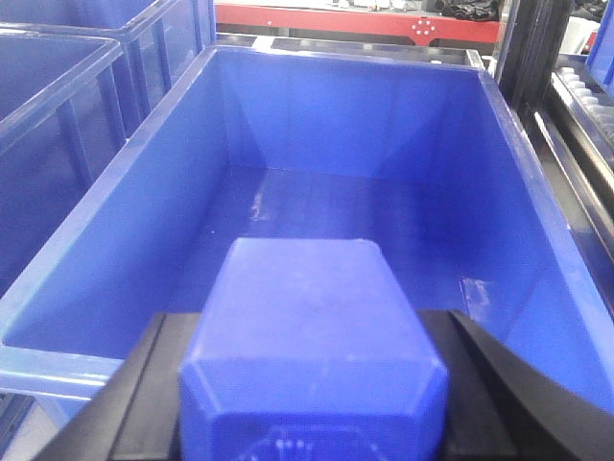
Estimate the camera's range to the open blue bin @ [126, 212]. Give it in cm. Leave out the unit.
38.3
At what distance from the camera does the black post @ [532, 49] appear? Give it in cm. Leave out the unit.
86.9
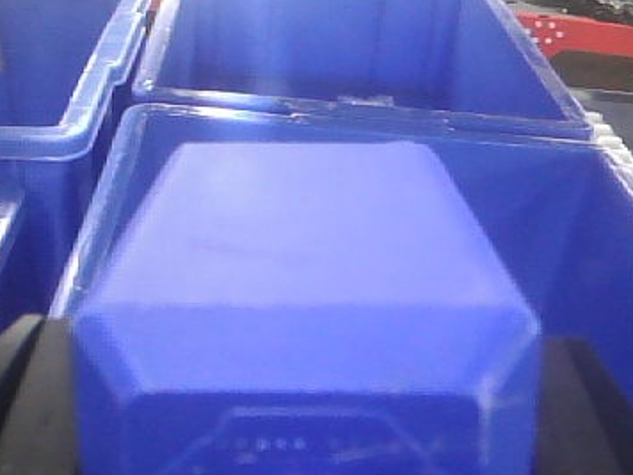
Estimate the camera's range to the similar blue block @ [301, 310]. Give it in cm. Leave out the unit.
8.1
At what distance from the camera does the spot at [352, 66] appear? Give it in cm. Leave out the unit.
104.9
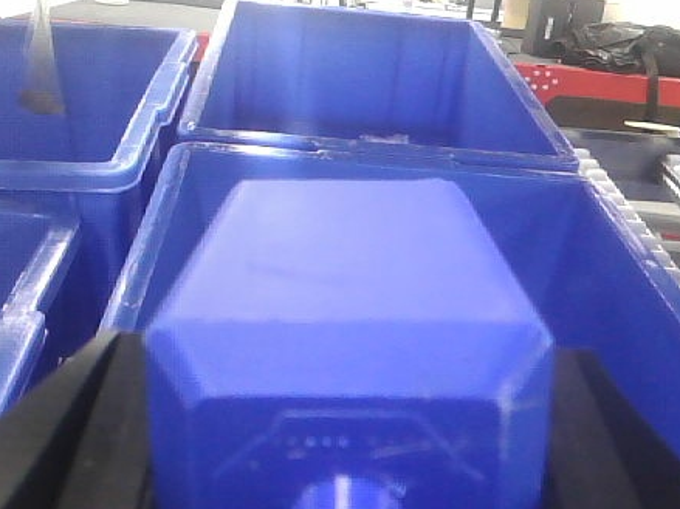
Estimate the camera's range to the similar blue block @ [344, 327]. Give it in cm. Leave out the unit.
8.1
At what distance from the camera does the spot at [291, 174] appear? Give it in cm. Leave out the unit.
61.8
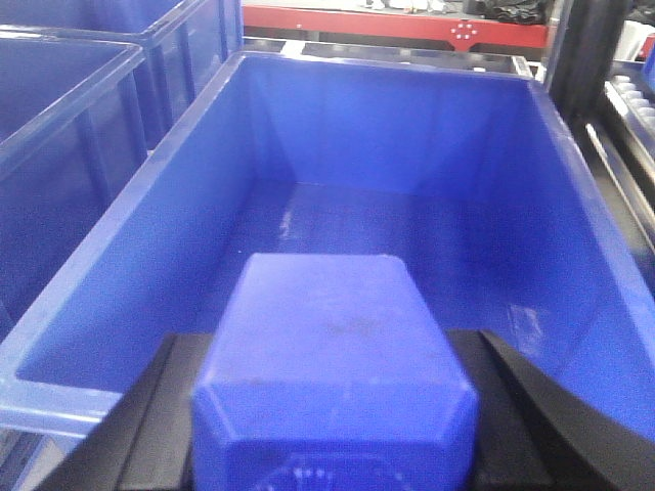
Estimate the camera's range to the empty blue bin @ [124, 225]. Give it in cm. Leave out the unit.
34.5
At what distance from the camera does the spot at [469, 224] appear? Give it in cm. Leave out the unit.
62.2
